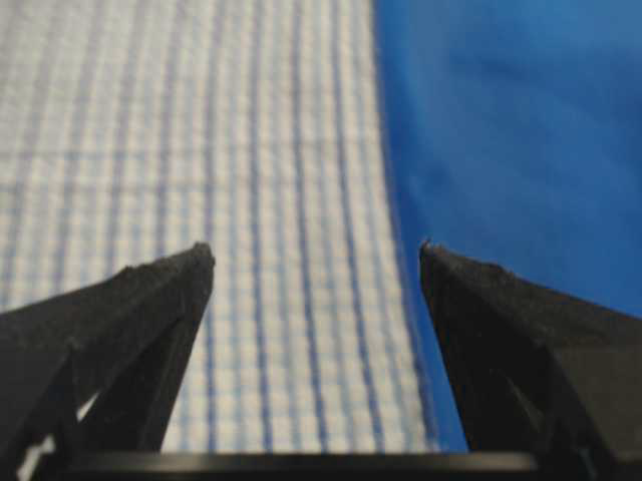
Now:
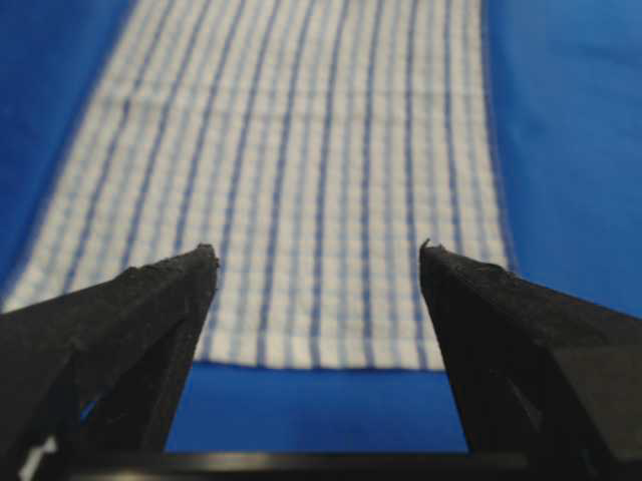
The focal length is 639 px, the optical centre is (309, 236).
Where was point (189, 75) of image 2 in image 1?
[40, 138]
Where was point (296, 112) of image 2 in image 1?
[171, 179]
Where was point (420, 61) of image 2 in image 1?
[308, 98]
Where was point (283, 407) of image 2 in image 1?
out of view
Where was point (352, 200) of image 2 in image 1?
[243, 293]
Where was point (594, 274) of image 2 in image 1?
hidden
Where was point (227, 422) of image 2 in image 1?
out of view
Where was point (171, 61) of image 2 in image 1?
[17, 120]
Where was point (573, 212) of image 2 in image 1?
hidden
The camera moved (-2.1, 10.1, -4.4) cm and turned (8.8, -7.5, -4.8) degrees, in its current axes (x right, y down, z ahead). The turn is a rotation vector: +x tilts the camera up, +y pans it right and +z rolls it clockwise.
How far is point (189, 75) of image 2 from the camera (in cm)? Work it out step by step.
Same point in image 1: (40, 138)
Lens distortion: small
Without the rotation = (40, 138) rotated by (-8.8, 7.5, 4.8) degrees = (141, 222)
Parallax in y = 222 - 75 = 147 px
Pixels from centre = 222 - 236 = -14 px
Depth = (focal length × move down - pixels from centre × move ahead) / parallax = (639 × 10.1 - (-14) × (-4.4)) / 147 = (6453.9 - 61.6) / 147 = 6392.3 / 147 = 43.5 cm
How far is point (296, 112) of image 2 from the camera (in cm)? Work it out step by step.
Same point in image 1: (171, 179)
Lens distortion: small
Without the rotation = (171, 179) rotated by (-8.8, 7.5, 4.8) degrees = (258, 270)
Parallax in y = 270 - 112 = 158 px
Pixels from centre = 270 - 236 = 34 px
Depth = (focal length × move down - pixels from centre × move ahead) / parallax = (639 × 10.1 - 34 × (-4.4)) / 158 = (6453.9 - (-149.6)) / 158 = 6603.5 / 158 = 41.8 cm
